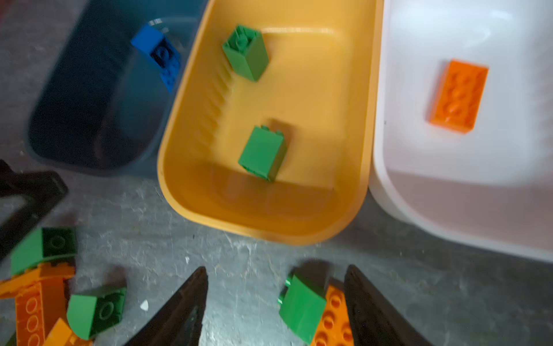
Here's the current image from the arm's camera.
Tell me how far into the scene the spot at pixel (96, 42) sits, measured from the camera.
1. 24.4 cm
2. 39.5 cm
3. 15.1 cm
1.

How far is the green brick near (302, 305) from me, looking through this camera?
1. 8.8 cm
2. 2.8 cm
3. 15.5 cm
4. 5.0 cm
3.

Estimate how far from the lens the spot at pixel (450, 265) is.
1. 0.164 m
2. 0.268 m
1.

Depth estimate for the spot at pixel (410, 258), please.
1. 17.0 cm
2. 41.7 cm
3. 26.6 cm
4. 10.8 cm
1.

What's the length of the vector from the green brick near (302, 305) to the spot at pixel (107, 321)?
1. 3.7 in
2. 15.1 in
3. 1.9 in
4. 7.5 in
4.

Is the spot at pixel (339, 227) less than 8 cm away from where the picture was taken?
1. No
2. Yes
1.

